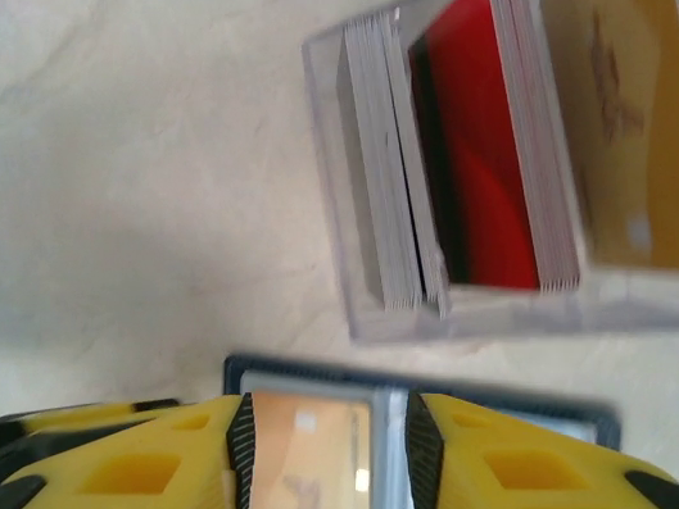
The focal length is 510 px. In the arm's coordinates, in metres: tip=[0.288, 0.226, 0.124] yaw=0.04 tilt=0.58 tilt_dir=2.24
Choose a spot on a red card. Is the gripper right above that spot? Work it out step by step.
Red card: pixel (481, 166)
Where the gripper would land: (432, 320)
Error right in the picture ~ 0.023 m
Error up in the picture ~ 0.054 m
Picture right, in the arm's axes = (cos(yaw), sin(yaw)) = (cos(0.04), sin(0.04)) = (0.999, 0.040)
Picture up, in the arm's axes = (-sin(yaw), cos(yaw)) = (-0.040, 0.999)
Move = error right * picture right + error up * picture up = 0.023 * (0.999, 0.040) + 0.054 * (-0.040, 0.999) = (0.021, 0.055) m
Goal = tip + move = (0.288, 0.226) + (0.021, 0.055) = (0.309, 0.281) m
Distance to move = sqrt(0.021**2 + 0.055**2) = 0.059 m
Lined up (within 0.02 m)? 0.059 >= 0.02, so no
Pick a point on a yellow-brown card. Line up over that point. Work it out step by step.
Yellow-brown card: pixel (623, 89)
Where the gripper would land: (432, 320)
Error right in the picture ~ 0.058 m
Error up in the picture ~ 0.070 m
Picture right, in the arm's axes = (cos(yaw), sin(yaw)) = (cos(0.04), sin(0.04)) = (0.999, 0.040)
Picture up, in the arm's axes = (-sin(yaw), cos(yaw)) = (-0.040, 0.999)
Move = error right * picture right + error up * picture up = 0.058 * (0.999, 0.040) + 0.070 * (-0.040, 0.999) = (0.055, 0.072) m
Goal = tip + move = (0.288, 0.226) + (0.055, 0.072) = (0.343, 0.298) m
Distance to move = sqrt(0.055**2 + 0.072**2) = 0.091 m
Already lined up (within 0.02 m)? 0.091 >= 0.02, so no
